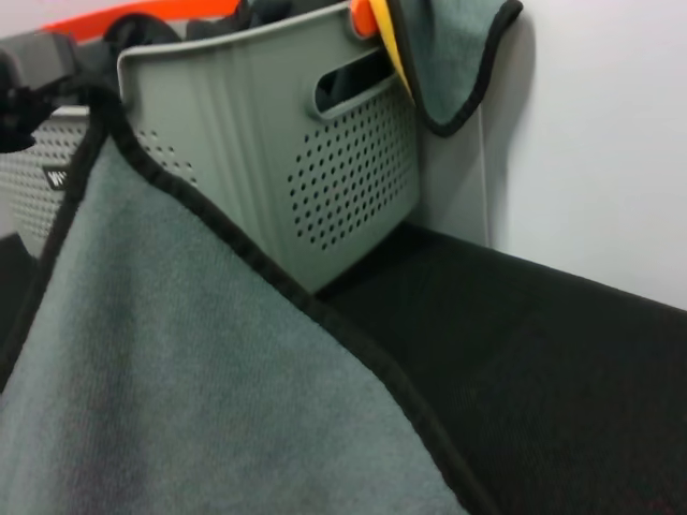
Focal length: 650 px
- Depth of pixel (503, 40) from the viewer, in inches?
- Its depth is about 19.4 inches.
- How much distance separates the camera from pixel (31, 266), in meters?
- Close to 0.611 meters.
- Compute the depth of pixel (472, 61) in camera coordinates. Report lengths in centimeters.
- Depth: 47.1 centimeters.
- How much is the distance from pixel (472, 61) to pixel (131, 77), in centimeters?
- Just about 23.5 centimeters.
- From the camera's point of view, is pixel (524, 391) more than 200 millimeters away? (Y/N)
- Y
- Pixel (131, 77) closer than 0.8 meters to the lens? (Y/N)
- Y
